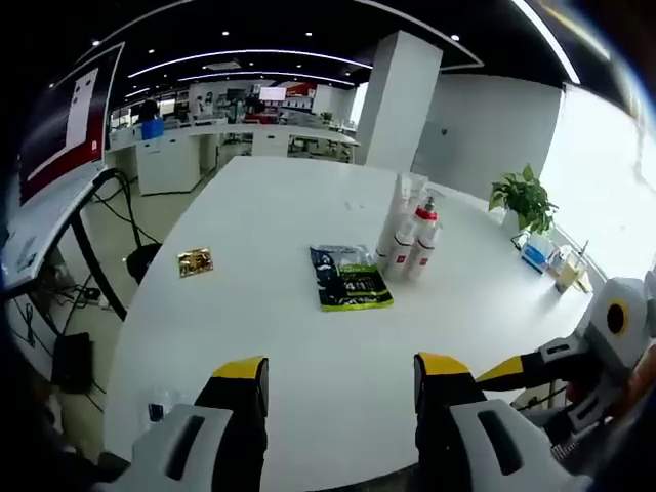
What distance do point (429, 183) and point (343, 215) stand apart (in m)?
0.886

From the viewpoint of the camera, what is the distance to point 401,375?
0.758ft

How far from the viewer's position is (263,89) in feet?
11.337

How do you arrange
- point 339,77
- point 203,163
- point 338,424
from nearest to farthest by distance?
1. point 338,424
2. point 203,163
3. point 339,77

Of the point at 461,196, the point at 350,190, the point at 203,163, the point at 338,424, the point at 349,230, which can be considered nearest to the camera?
the point at 338,424

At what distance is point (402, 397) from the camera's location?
0.681 ft

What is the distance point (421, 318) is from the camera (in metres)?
0.316

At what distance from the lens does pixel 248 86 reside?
3869 mm

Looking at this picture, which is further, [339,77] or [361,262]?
[339,77]

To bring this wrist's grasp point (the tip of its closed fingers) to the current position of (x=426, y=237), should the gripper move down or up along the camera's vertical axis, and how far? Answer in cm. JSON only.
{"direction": "up", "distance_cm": 8.6}

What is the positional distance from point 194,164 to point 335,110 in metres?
4.494

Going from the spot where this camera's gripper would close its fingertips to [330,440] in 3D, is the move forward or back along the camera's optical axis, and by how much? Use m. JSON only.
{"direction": "forward", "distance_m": 0.033}

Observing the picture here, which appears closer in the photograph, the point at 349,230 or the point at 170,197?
the point at 349,230

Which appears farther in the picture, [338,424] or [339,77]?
[339,77]

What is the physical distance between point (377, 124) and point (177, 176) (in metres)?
2.496

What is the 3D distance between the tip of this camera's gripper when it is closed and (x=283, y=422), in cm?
12.9

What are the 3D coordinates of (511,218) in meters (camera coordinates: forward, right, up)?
(0.796, 0.854, 0.196)

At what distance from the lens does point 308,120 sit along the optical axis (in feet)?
12.427

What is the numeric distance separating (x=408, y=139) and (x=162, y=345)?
2.961 m

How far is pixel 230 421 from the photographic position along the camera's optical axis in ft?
0.169

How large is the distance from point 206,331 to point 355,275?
24.7 cm

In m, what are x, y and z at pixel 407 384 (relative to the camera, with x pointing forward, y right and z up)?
(0.221, 0.084, -0.153)

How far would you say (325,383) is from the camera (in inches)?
8.25

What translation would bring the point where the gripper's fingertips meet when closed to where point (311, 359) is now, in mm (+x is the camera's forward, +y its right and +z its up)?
(106, -29, -66)

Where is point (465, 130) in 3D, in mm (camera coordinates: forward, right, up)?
(2226, 1774, 1778)

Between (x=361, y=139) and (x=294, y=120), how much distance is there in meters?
2.232

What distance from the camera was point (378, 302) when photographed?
0.322 m
